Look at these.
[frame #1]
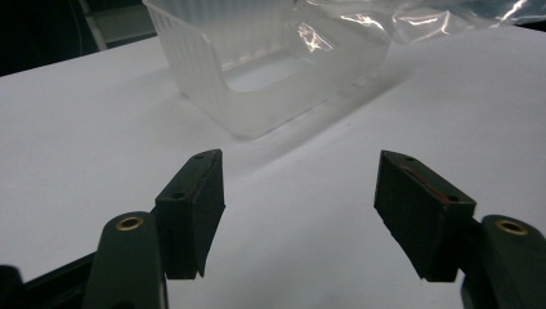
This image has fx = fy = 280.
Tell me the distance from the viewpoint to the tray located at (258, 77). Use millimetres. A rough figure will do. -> Looks like 321 mm.
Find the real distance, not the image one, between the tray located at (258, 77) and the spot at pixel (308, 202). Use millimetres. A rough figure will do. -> Around 176 mm, point to point.
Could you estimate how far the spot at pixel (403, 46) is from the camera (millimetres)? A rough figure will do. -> Looks like 387 mm.
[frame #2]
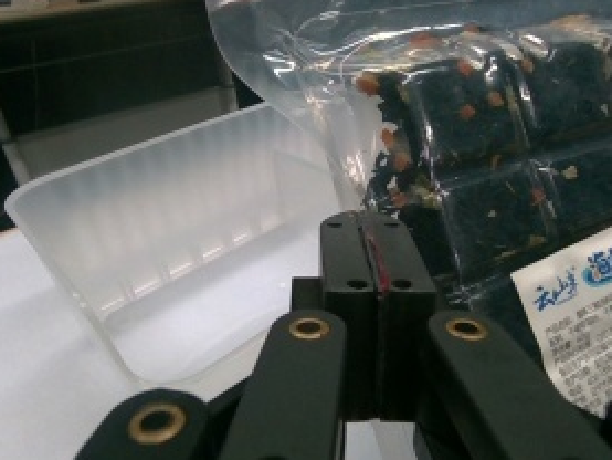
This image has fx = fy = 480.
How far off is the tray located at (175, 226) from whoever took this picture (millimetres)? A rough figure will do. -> About 312 mm from the camera.
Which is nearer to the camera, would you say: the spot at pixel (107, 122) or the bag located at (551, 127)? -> The bag located at (551, 127) is nearer.
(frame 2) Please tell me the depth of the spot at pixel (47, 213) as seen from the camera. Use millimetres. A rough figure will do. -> Roughly 250 mm.
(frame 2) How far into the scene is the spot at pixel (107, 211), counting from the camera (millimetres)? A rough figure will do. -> Approximately 278 mm.
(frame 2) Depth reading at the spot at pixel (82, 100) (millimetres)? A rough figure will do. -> 1557 mm from the camera.
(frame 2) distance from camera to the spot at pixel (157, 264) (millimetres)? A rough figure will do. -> Around 312 mm.
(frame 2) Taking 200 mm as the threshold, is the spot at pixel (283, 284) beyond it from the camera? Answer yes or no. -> yes
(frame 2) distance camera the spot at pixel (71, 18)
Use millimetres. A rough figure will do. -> 979 mm or so.
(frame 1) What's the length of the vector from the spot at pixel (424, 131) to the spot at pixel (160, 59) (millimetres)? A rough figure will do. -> The distance is about 317 mm.
